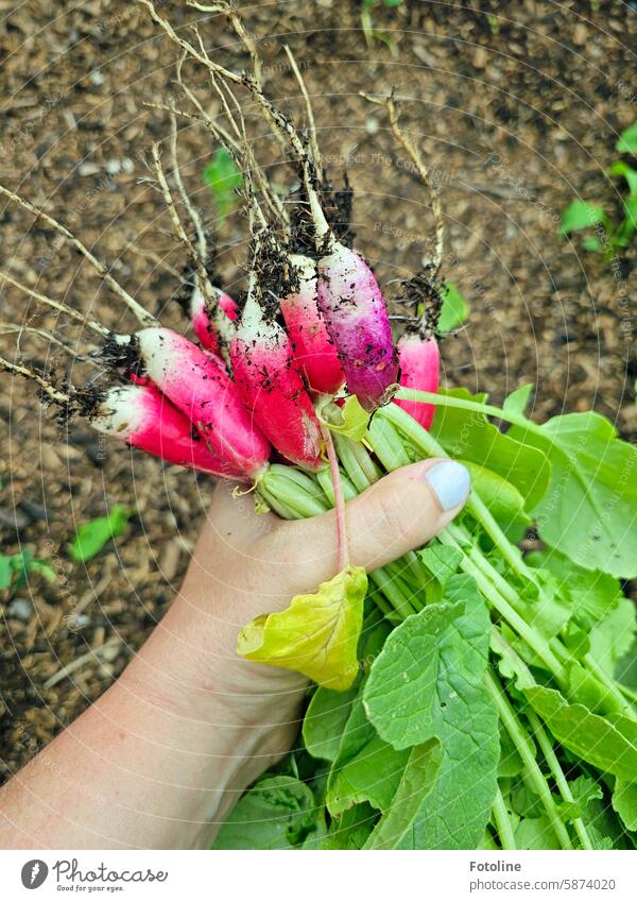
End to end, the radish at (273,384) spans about 2.6 in.
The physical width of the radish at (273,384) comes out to 0.8 in.
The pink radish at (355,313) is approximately 0.8 in in width.
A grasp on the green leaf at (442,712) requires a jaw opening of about 1.6 in.
